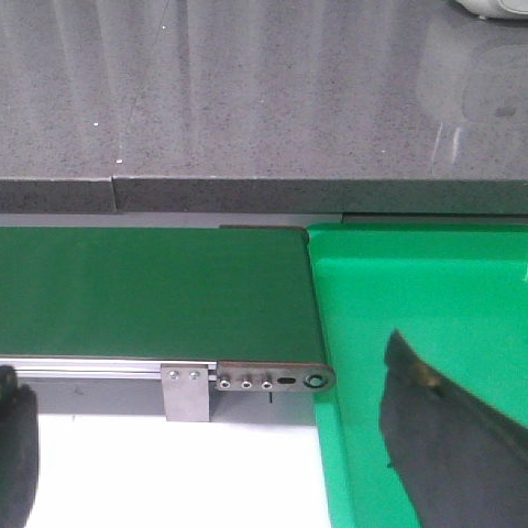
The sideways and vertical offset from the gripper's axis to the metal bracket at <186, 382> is 1.0 cm left and 15.1 cm down.
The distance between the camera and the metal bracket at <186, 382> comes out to 38.5 cm.
